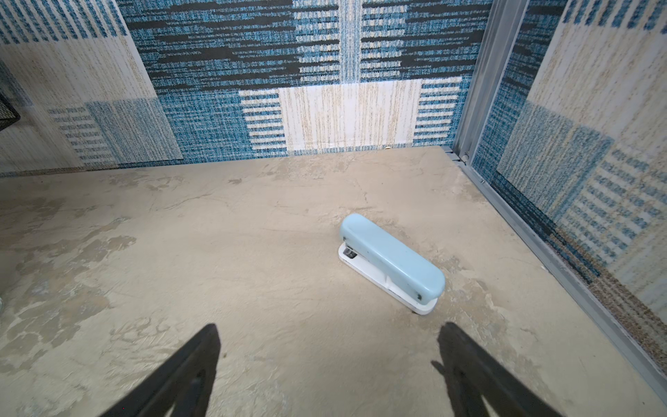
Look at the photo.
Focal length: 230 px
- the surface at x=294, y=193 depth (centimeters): 35.9
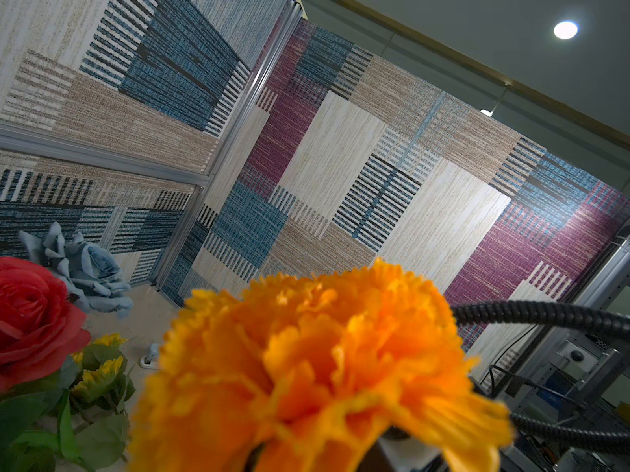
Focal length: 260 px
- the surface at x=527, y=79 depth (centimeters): 200.8
